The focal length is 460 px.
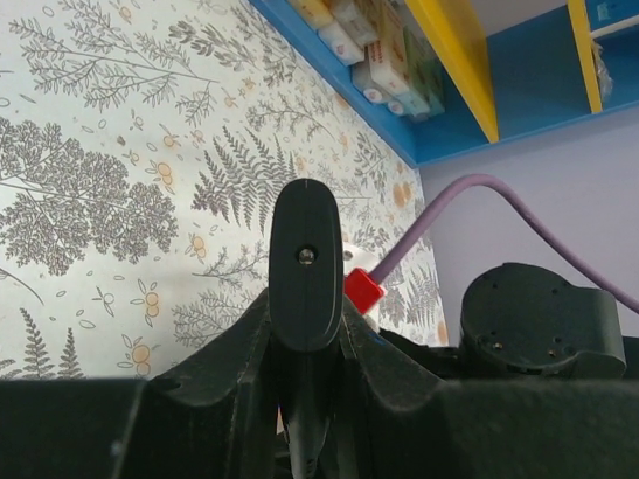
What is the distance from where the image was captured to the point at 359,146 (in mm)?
614

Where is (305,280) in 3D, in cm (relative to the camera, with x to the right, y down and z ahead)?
(-0.3, 0.8, 8.6)

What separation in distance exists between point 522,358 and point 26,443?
202 mm

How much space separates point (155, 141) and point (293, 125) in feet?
0.623

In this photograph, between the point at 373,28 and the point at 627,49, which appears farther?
the point at 627,49

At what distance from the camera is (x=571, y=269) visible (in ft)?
2.323

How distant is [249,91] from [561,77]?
479mm

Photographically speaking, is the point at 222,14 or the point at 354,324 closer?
the point at 354,324

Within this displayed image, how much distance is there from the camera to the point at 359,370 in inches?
3.23

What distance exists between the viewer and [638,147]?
0.668 meters

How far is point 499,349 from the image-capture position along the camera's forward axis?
0.202 m

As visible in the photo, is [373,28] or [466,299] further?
[373,28]

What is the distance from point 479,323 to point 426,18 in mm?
383

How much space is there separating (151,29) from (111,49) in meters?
0.047

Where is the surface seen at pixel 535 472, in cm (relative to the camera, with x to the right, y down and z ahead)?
(1.4, 1.5, 3.0)

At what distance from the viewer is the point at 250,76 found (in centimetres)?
44.3

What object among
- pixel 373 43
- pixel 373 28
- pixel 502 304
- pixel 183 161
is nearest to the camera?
pixel 502 304

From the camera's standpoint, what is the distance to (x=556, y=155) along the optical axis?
0.726 m

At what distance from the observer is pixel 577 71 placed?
2.127ft

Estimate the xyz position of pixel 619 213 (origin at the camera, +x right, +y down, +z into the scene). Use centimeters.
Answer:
(44.3, -3.9, 67.9)

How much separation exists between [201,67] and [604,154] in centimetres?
60.9

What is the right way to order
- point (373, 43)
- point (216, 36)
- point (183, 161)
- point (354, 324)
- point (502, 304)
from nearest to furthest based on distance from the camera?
point (354, 324)
point (502, 304)
point (183, 161)
point (216, 36)
point (373, 43)

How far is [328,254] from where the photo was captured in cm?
8.9
